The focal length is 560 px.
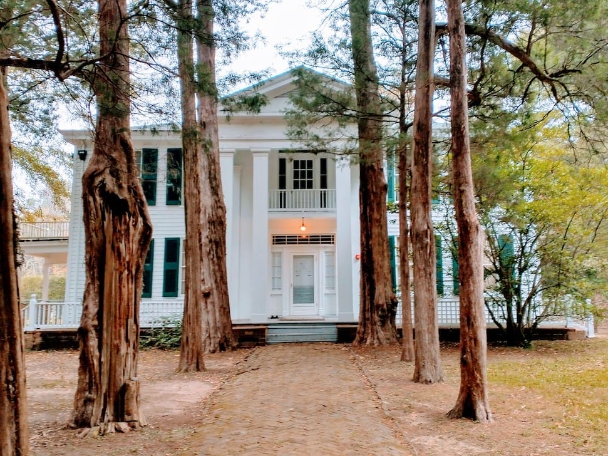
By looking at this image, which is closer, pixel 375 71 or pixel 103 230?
pixel 103 230

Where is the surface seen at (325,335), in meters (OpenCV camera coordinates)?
(0.58, 2.90, 15.39)

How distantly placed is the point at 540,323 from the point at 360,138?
724 centimetres

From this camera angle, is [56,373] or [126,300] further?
[56,373]

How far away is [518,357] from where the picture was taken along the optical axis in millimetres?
11862

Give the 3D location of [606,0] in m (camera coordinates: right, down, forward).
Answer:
(4.46, -3.36, 8.15)

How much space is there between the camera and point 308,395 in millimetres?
7961

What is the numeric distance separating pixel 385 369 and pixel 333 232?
27.7ft

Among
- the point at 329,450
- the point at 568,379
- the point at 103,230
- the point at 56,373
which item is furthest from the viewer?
the point at 56,373

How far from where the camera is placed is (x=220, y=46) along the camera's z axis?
8784 millimetres

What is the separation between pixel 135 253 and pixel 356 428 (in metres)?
3.11

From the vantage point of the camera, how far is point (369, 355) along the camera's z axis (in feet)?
40.6

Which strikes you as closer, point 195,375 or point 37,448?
point 37,448

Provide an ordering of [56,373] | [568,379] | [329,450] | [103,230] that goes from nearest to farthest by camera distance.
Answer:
[329,450]
[103,230]
[568,379]
[56,373]

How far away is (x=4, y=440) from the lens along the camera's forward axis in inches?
154

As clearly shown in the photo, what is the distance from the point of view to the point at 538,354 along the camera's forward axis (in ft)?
40.4

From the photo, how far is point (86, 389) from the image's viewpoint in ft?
20.6

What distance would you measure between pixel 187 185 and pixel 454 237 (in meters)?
7.11

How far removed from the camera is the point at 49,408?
7637mm

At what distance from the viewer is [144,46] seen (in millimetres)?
7514

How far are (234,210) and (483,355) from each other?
12281mm

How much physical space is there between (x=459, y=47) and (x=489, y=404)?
451 centimetres

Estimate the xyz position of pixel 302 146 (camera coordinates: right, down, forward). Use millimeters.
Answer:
(-29, -1990, 13780)
